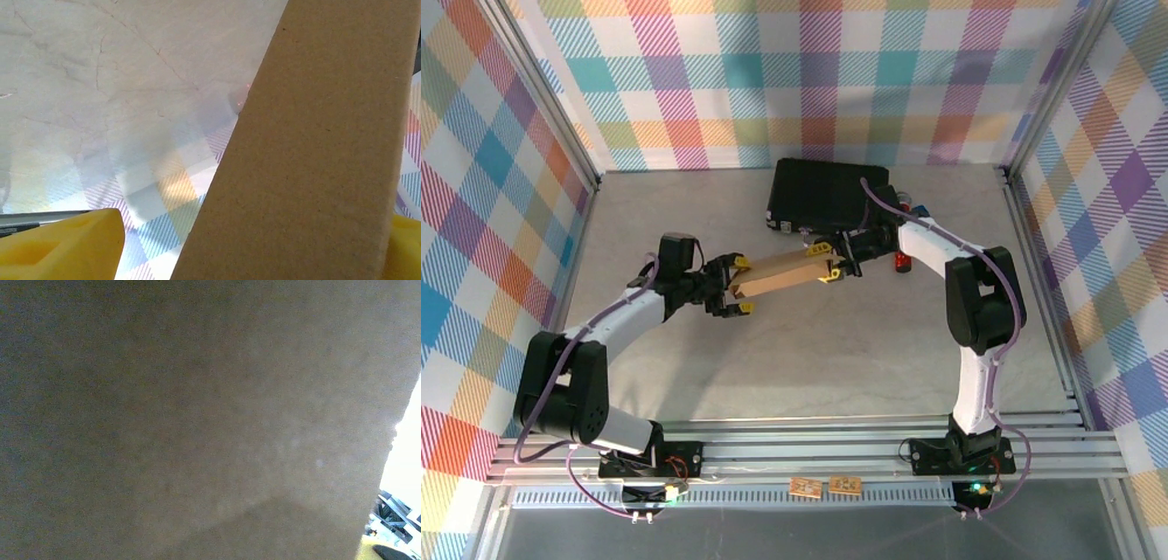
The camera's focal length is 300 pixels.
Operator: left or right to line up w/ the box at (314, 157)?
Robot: Right.
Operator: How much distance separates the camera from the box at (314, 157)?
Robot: ~72 millimeters.
